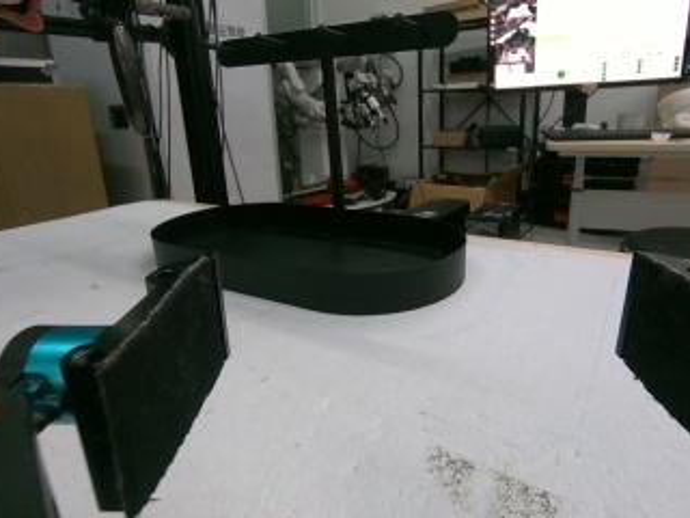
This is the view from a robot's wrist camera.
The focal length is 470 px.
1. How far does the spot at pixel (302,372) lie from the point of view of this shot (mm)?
247 mm
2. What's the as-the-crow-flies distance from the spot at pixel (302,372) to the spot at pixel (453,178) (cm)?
277.0 cm
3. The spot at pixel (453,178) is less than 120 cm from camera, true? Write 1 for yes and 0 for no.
0
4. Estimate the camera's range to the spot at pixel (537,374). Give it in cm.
23.0 cm
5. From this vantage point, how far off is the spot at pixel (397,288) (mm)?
303 mm
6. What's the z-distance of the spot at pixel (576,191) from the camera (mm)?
1652 mm
